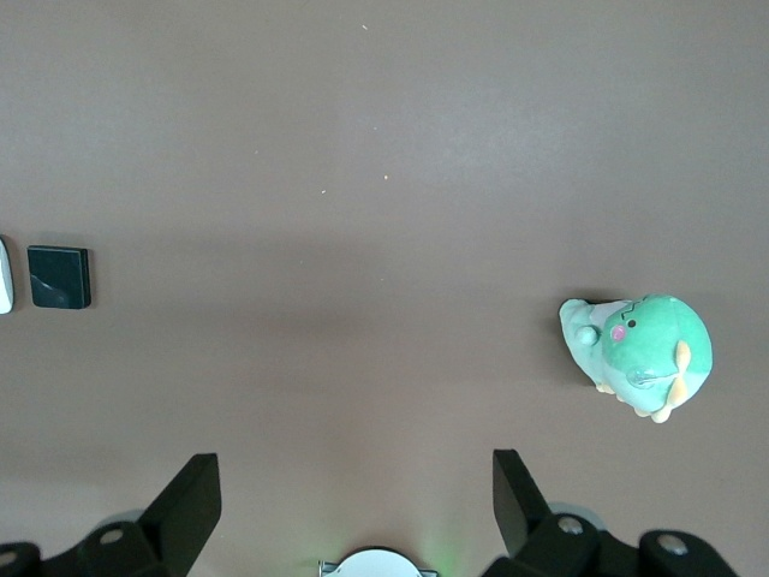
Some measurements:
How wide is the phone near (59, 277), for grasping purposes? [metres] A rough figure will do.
In reality, the phone near (59, 277) is 0.08 m wide.

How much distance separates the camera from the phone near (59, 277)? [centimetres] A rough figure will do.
The phone near (59, 277) lies at roughly 62 cm from the camera.

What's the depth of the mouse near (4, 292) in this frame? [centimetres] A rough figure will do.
Measured from the camera, the mouse near (4, 292) is 63 cm away.

